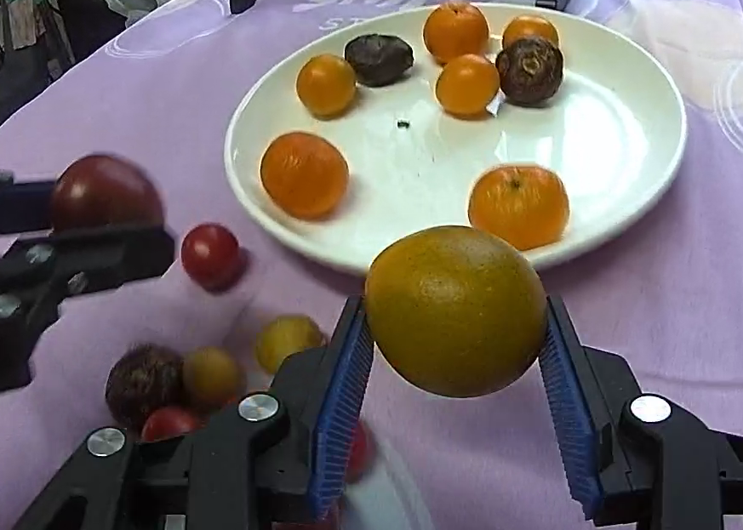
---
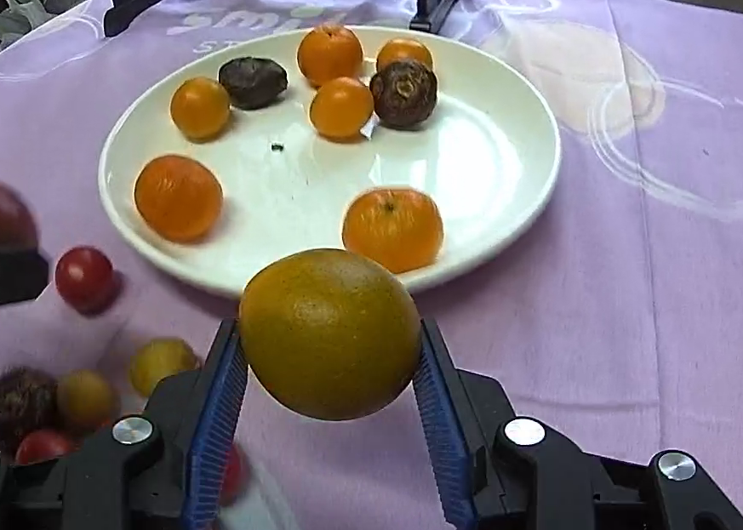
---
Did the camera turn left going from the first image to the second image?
No.
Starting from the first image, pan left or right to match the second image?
Right.
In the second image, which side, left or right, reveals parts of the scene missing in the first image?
Right.
